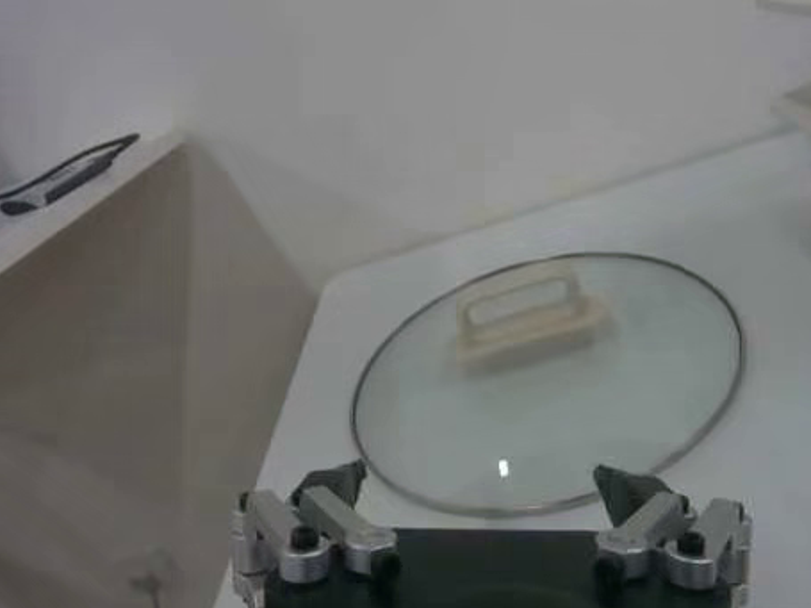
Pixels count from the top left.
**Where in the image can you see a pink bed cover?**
Not in this picture.

